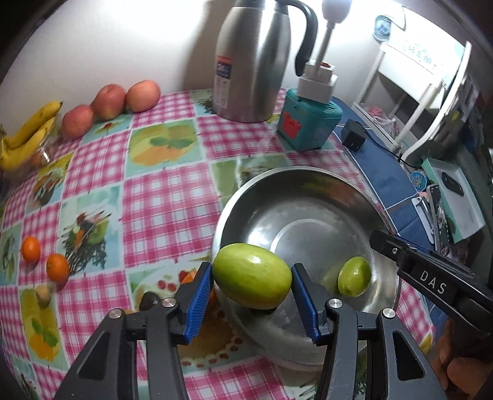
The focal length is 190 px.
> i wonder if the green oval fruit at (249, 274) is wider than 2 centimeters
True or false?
True
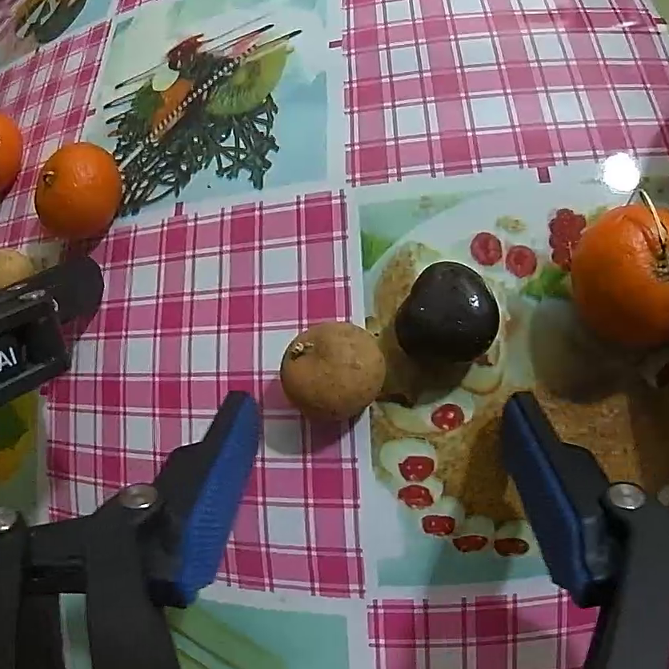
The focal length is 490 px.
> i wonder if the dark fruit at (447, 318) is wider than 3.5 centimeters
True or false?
False
